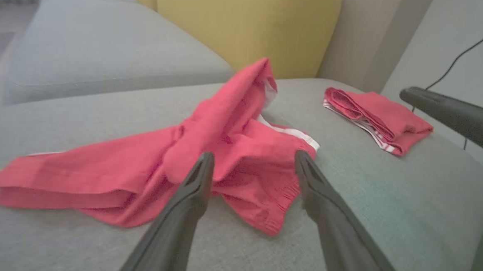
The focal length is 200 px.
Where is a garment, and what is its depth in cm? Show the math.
Location: (394, 125)
Edge pixels: (335, 88), (415, 142)
Apparent size = √((415 − 335)² + (142 − 88)²) = 97 px
Actual size ≈ 17.8 cm
Depth = focal length × actual size ÷ apparent size = 200 × 17.8 ÷ 97 = 36.7 cm
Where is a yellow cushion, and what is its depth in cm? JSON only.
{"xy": [257, 19], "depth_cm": 59.0}
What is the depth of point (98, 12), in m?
0.807
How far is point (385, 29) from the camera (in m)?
0.610
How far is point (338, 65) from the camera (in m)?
0.746
